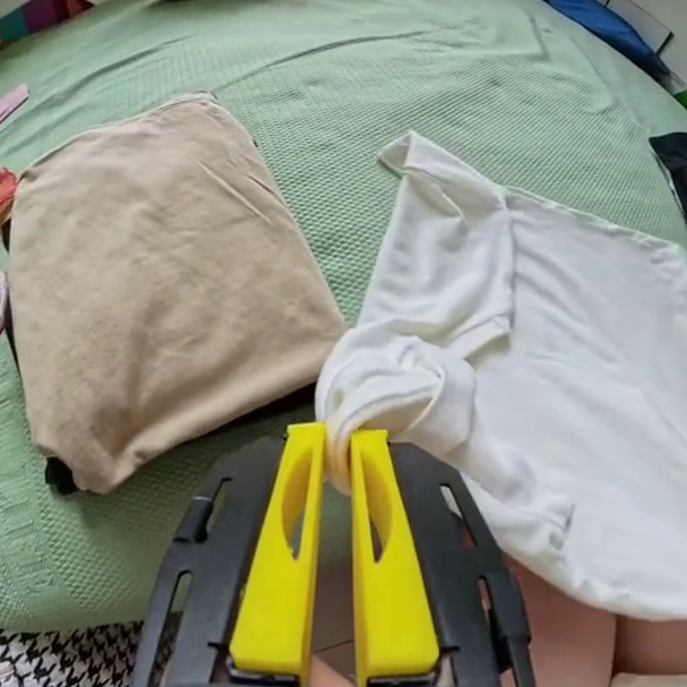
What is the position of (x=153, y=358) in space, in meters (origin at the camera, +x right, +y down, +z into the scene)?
(-0.123, 0.004, 0.225)

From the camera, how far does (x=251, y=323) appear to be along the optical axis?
0.865 feet

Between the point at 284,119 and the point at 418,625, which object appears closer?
the point at 418,625

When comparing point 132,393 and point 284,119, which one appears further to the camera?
point 284,119

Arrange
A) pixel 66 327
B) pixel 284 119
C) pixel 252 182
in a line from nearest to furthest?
pixel 66 327
pixel 252 182
pixel 284 119

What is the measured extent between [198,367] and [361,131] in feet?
1.148

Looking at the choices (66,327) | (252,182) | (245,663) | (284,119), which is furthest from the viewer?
(284,119)

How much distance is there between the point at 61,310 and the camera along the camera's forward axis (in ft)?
0.683

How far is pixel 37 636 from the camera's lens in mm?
226

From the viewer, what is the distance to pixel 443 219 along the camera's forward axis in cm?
38.3

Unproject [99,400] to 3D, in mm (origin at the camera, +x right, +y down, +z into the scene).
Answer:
(-148, 26, 195)

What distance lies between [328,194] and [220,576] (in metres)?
0.377

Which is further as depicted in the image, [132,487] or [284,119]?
[284,119]

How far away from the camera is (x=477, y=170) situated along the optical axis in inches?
16.56

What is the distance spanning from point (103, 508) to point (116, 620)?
0.122m

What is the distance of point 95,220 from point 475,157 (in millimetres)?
412

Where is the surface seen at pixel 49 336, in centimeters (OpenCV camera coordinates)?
(-18.9, -1.7, 19.8)

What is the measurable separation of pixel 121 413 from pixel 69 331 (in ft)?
0.217

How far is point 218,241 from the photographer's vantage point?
27.6 cm

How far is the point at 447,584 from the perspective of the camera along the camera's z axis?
2.52 inches

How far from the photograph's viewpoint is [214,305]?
10.17 inches

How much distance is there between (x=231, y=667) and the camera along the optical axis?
4.7 centimetres

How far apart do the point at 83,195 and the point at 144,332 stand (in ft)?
0.466
